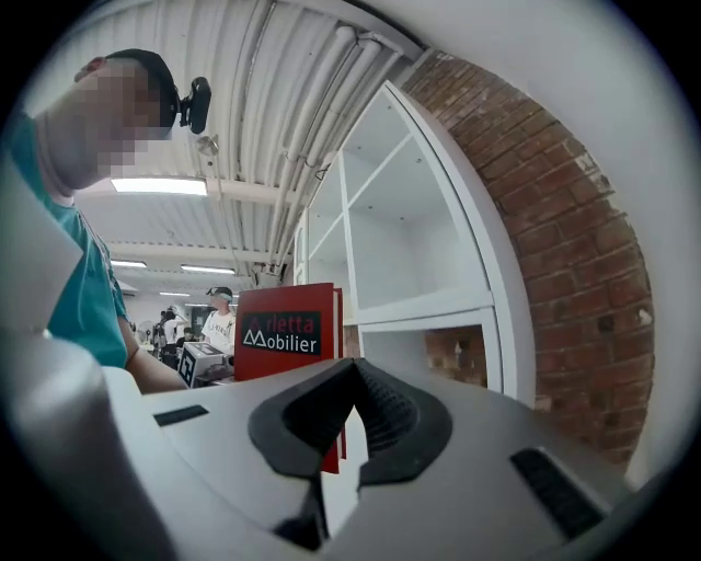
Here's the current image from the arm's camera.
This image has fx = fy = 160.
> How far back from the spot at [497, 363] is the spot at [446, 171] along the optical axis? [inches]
2.5 inches.
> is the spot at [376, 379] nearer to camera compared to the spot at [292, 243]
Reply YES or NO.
YES.
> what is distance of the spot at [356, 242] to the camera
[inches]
16.7 inches.
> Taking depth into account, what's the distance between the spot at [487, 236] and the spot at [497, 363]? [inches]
5.5 inches.
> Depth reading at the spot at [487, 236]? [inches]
6.0 inches.
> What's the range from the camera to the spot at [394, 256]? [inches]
18.6 inches.
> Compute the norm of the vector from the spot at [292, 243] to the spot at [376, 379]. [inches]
109.4 inches.
